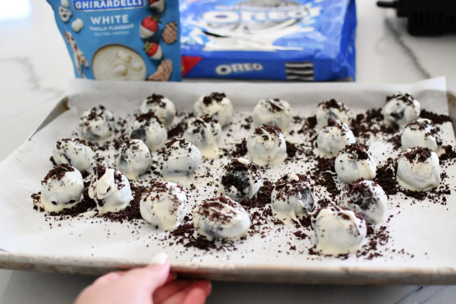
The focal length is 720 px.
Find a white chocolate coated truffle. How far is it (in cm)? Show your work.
Position in the image: (221, 218)
Endpoints: (193, 216), (250, 221)
Apparent size = √((250 - 193)² + (221 - 216)²) = 57 px
Actual size ≈ 4.3 cm
Depth = focal length · actual size / apparent size = 720 · 4.3 / 57 = 54.3 cm
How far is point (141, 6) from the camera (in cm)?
72.1
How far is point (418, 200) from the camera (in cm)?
58.0
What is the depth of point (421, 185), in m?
0.587
